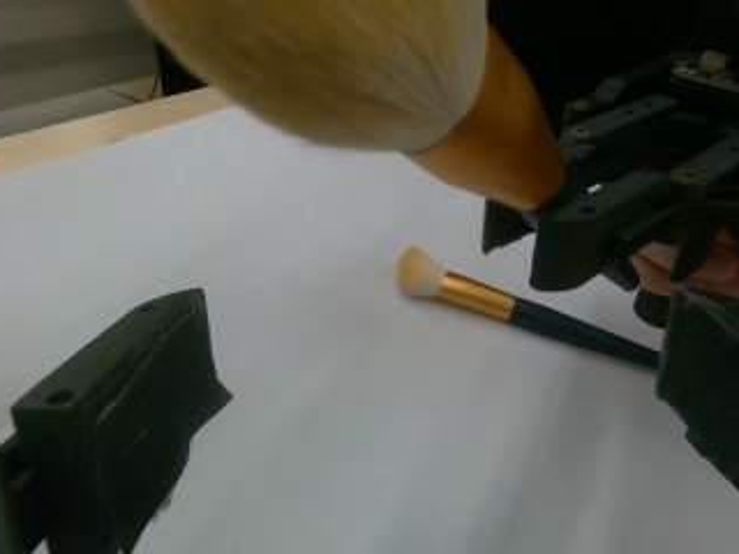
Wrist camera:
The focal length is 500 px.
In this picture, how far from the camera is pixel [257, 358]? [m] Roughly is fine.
Around 0.26 m
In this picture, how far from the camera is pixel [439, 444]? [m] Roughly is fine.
Around 0.24 m
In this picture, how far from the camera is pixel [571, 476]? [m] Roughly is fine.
Around 0.23 m
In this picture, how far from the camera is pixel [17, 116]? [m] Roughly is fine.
Around 1.44 m
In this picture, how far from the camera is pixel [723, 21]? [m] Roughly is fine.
Around 0.16 m
